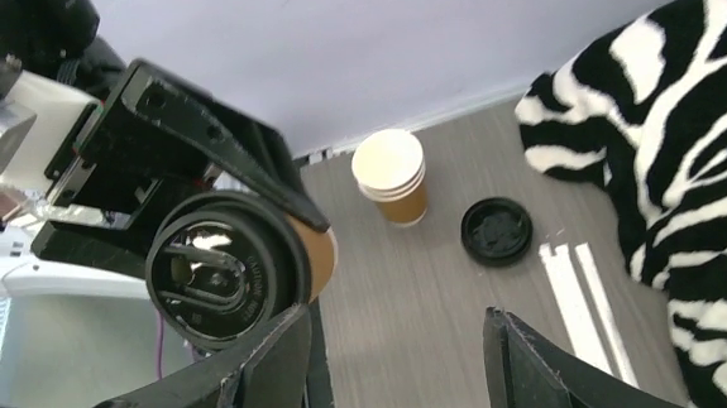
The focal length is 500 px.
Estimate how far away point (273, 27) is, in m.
0.66
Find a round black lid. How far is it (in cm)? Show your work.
Location: (496, 226)
Endpoints: (462, 231), (532, 231)
Size in pixels = 532 - 462 = 70 px
Physical size: about 8.8 cm
Depth = focal length * physical size / size in pixels = 500 * 8.8 / 70 = 62.9 cm
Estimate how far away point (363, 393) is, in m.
0.60
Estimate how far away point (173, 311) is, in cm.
25.2
